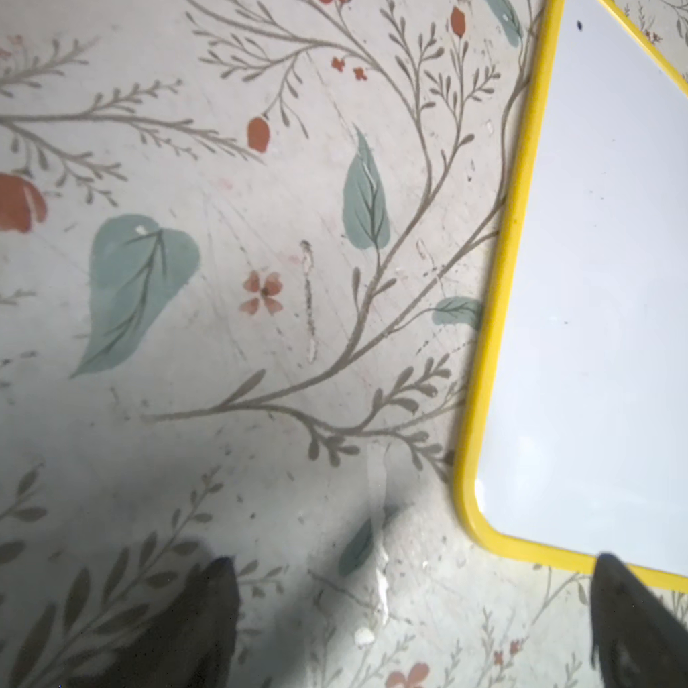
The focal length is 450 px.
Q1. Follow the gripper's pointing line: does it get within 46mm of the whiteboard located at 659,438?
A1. no

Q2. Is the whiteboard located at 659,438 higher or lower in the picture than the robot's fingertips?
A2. In the picture, the whiteboard located at 659,438 appears higher than the robot's fingertips.

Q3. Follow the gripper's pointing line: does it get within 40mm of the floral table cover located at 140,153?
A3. no

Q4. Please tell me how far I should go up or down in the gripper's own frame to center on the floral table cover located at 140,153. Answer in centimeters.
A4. Move the gripper 7.4cm up.

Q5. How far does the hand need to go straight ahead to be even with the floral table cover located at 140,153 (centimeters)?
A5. Something like 4.1cm.

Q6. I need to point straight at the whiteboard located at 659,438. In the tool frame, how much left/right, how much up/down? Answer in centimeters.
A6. Go 9.9cm right and 3.2cm down.

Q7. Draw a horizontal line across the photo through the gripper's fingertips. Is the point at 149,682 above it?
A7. No.

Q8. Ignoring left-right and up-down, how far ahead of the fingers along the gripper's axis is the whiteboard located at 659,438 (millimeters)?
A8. Approximately 78mm.

